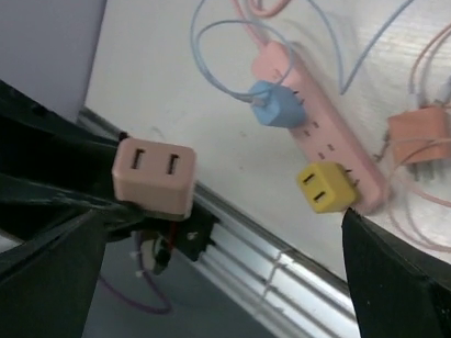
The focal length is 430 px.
1. Would rotating the camera to the left push the yellow plug further from the centre of view?
yes
2. Suppose the image is cut in two down the middle and only the left piece is saved. Is the yellow plug in the saved piece?
no
3. Would a rule saying the gripper must be to the left of the pink power strip, in the camera's view, be satisfied?
yes
4. Starting from the middle of the photo, should the arm slide right or left to touch the pink power strip?
right
